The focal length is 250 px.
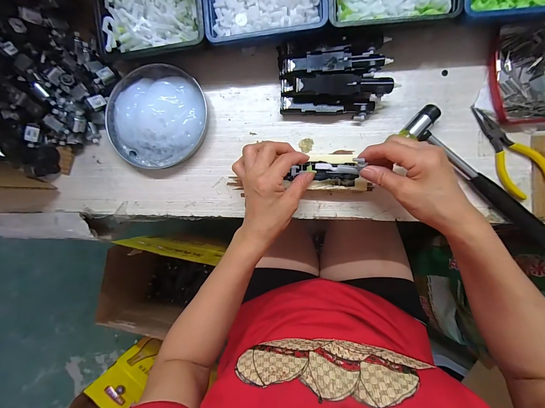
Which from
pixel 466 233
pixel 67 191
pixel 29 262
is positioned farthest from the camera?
pixel 29 262

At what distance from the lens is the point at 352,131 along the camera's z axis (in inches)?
13.47

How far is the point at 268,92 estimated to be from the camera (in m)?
0.35

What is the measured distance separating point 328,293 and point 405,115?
26.9 cm

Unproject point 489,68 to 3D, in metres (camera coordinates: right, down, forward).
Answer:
(0.271, -0.170, 0.318)

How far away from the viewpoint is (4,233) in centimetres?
41.2

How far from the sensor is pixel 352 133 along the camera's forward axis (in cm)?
34.2

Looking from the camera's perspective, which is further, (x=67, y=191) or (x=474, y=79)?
(x=67, y=191)

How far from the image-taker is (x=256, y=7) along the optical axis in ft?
1.00

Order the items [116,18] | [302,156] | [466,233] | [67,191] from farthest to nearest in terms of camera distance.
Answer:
1. [67,191]
2. [116,18]
3. [302,156]
4. [466,233]

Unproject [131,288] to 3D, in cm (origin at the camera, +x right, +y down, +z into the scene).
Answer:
(-44.1, 26.6, 79.5)

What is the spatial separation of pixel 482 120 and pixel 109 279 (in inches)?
33.17

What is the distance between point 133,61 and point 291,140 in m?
0.26

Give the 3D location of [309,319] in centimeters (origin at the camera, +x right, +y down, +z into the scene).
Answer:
(4.5, 14.3, 31.4)

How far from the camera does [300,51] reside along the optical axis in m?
0.31

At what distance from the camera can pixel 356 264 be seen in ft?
1.51

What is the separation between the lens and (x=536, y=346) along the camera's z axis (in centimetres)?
23.7

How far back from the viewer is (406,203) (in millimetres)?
245

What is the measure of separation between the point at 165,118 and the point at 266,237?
0.21 m

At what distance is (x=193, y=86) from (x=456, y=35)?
0.35m

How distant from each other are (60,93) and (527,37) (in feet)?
2.07

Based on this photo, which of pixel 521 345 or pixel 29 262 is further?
pixel 29 262

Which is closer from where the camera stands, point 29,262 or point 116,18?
point 116,18
